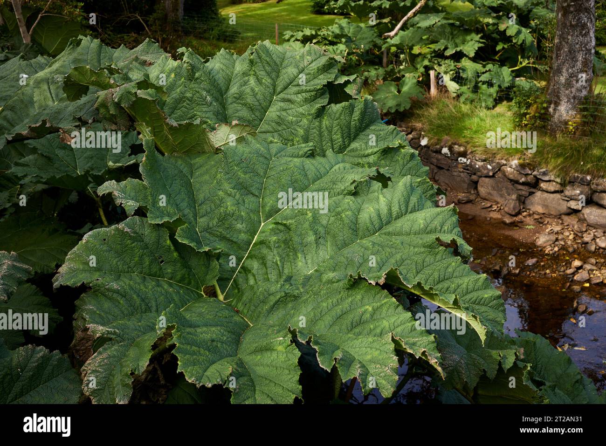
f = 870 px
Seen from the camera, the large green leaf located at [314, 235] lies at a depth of two hundred sixty-three centimetres.
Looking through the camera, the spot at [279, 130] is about two hundred eighty-seven centimetres away.
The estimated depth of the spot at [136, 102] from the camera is two hundred seventy-one centimetres.
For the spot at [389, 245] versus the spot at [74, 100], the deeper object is the spot at [74, 100].
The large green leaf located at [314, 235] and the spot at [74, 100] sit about one hundred two centimetres from each other.
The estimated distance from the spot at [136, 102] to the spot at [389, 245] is ninety centimetres.
